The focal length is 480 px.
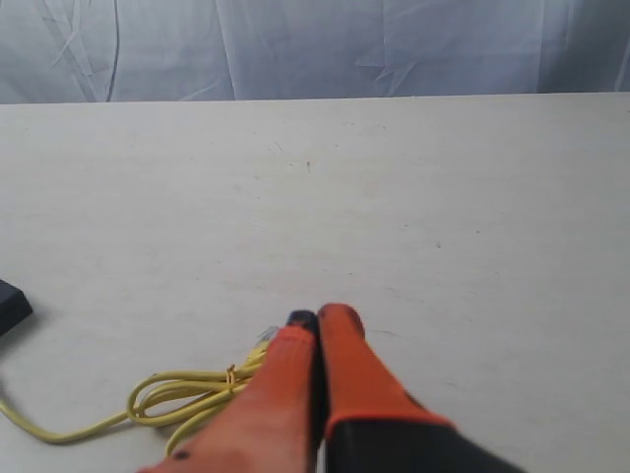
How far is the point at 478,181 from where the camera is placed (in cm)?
47.8

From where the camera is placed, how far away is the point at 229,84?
815 mm

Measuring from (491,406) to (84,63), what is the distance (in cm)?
84.7

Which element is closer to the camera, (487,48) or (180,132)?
(180,132)

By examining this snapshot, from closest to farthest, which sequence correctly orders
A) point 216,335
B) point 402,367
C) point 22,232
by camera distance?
point 402,367 < point 216,335 < point 22,232

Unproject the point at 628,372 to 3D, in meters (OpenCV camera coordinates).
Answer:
(0.192, 0.096, 0.299)

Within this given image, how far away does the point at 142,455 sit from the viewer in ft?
0.898

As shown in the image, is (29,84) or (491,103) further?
(29,84)

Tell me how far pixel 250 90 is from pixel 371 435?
793mm

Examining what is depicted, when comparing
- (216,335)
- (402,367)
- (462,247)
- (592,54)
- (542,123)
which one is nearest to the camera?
(402,367)

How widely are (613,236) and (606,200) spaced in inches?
2.12

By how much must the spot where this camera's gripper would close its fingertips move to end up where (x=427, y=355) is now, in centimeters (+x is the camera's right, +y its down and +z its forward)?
(7.3, 5.7, 19.8)

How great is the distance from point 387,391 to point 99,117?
2.264 ft

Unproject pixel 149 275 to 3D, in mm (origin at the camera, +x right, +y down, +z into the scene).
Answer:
(-134, 48, 397)

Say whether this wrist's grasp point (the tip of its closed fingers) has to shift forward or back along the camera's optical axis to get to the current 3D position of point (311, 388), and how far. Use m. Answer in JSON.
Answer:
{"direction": "back", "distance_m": 0.032}

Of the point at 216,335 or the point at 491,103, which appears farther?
the point at 491,103

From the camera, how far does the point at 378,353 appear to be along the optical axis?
32.1 cm

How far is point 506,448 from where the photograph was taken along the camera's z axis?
266 mm

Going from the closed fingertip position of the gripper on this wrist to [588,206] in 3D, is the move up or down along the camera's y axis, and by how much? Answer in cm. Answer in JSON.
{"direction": "up", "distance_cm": 4.3}

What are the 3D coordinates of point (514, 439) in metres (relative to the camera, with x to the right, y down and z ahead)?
(0.111, 0.123, 0.270)

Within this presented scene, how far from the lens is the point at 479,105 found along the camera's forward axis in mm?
622

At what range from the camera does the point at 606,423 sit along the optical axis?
274 mm

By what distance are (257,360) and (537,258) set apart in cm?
23.2

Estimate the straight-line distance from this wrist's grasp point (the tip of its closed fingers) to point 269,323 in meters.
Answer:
0.234

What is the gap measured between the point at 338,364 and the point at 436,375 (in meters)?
0.240

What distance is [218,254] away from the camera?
1.360 ft

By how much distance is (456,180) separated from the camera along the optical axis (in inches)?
18.98
